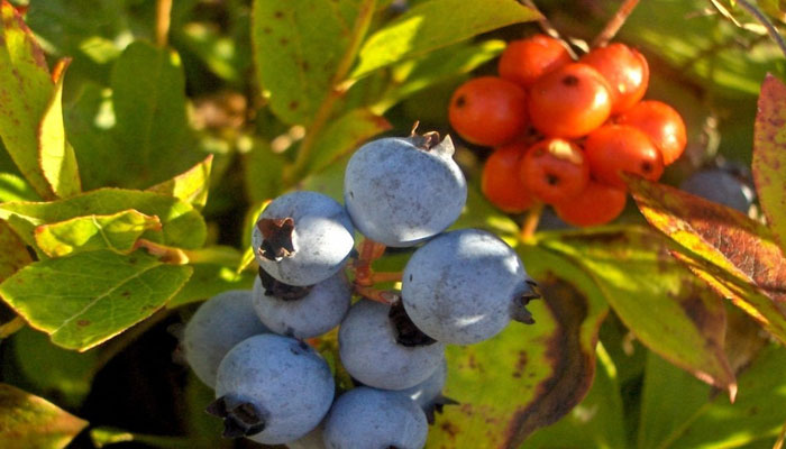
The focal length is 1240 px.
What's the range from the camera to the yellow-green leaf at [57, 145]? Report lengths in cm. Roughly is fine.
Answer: I'd estimate 9 cm.
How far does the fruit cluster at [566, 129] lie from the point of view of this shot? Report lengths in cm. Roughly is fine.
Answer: Roughly 11 cm from the viewpoint.
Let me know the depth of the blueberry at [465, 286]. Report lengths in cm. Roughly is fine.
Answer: Approximately 8 cm.
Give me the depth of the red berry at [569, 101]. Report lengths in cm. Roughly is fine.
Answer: Close to 11 cm.
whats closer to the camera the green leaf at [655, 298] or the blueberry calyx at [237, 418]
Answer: That would be the blueberry calyx.
